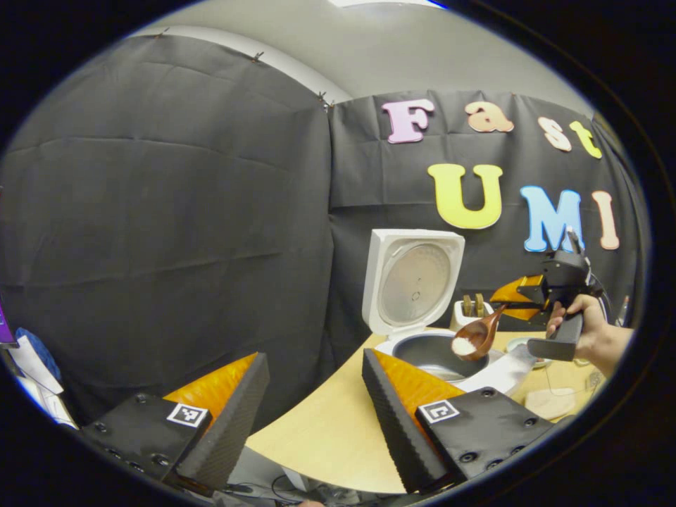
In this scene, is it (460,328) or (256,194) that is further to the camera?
(256,194)

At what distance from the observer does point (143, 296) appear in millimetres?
426

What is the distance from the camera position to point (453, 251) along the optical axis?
20.03 inches

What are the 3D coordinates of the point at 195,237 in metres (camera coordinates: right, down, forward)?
(-0.423, -0.056, 0.574)

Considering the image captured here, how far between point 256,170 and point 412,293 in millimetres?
729

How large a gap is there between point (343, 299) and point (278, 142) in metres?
0.902

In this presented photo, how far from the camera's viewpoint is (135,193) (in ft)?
1.318

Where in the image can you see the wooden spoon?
(477, 336)

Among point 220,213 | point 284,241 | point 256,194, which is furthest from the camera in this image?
point 284,241

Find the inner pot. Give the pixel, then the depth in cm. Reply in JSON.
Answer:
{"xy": [432, 351], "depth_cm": 47.9}

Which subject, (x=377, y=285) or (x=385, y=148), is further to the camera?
(x=385, y=148)

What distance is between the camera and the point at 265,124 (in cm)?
81.7

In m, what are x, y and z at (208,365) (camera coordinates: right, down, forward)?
(-0.408, 0.418, 0.560)

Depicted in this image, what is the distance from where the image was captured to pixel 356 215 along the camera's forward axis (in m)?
1.096

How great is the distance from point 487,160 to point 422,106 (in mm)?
530

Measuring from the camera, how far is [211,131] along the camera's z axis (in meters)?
0.599

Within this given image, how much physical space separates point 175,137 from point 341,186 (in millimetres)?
858

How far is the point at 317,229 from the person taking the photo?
106.2cm

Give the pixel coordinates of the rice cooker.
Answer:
(496, 373)

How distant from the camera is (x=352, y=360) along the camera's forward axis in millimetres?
612
